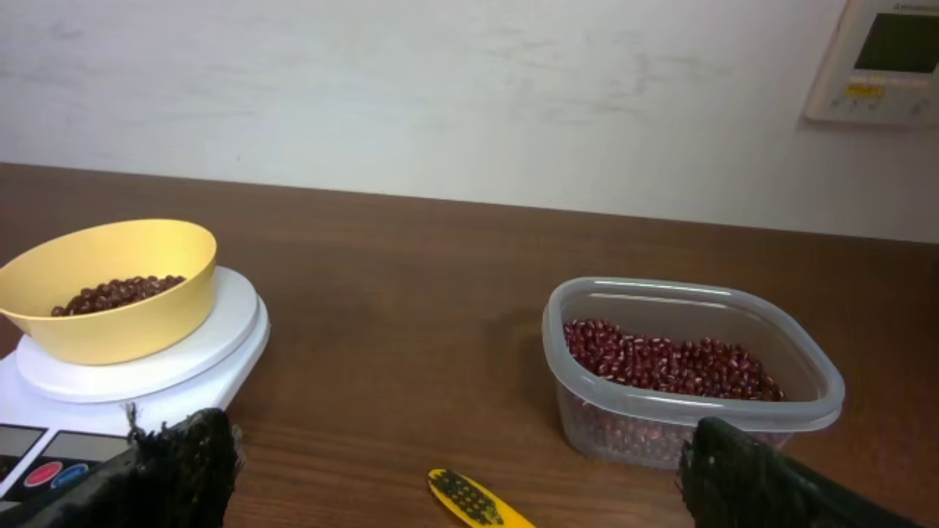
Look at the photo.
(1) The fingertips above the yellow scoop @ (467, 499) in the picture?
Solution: Yes.
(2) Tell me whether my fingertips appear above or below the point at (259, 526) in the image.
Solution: Above.
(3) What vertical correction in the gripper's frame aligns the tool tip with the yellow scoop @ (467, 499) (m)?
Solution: Down: 0.149 m.
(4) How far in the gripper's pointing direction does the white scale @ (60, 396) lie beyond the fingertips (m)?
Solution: 0.143 m.
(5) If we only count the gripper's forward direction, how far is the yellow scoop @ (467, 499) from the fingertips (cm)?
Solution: 10.6 cm.
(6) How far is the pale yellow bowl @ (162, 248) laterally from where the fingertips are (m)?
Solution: Left: 0.229 m.
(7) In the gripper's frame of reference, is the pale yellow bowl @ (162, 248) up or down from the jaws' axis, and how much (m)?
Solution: Down: 0.066 m.
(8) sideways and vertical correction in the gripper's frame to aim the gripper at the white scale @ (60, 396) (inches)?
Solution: Left: 9.3 in / down: 4.4 in.
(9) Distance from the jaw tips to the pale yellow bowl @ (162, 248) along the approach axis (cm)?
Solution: 25.3 cm.
